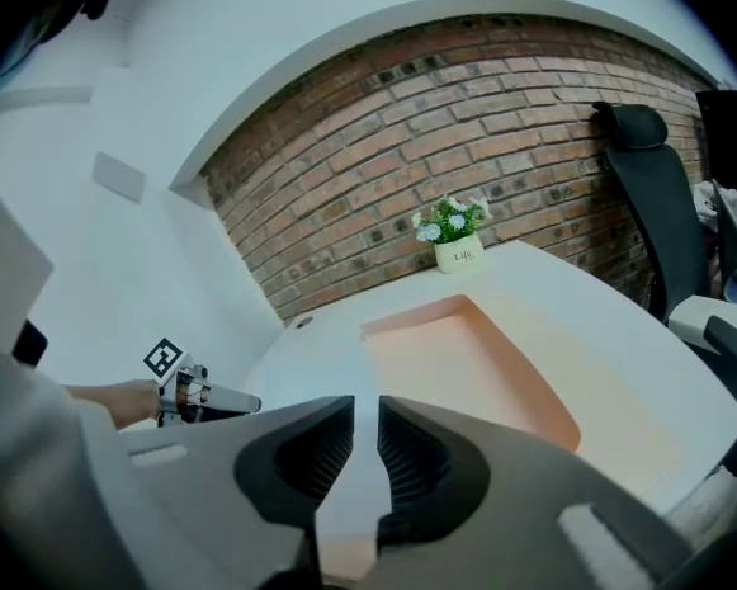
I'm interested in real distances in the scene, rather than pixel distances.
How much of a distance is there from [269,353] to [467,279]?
572 mm

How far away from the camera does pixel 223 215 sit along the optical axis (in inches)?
23.60

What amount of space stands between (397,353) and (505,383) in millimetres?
160

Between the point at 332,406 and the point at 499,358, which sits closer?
the point at 332,406

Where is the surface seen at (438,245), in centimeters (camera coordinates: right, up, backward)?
(17.5, 12.5, -46.4)

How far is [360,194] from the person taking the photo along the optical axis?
1.671ft

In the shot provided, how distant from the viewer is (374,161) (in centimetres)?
46.5

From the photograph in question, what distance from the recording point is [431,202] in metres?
0.49

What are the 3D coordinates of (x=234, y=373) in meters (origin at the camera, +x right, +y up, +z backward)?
(-0.451, -0.260, -0.542)

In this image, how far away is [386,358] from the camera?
29.4cm

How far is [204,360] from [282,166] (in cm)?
64.7

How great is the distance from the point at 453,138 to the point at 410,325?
1.603ft

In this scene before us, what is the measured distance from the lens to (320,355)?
1.284 ft

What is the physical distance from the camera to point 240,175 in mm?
528

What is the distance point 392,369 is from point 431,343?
0.235ft

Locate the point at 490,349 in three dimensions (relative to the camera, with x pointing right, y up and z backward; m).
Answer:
(0.154, -0.068, -0.214)

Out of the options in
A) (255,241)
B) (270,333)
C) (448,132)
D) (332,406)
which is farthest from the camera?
(270,333)

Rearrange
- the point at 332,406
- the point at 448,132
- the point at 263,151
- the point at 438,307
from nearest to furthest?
the point at 332,406 → the point at 438,307 → the point at 448,132 → the point at 263,151

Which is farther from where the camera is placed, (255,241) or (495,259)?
(255,241)

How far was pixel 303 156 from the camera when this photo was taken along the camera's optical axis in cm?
48.4

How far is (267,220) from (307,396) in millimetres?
567

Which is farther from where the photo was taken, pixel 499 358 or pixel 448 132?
pixel 448 132

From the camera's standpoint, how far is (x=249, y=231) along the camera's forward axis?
0.61 m
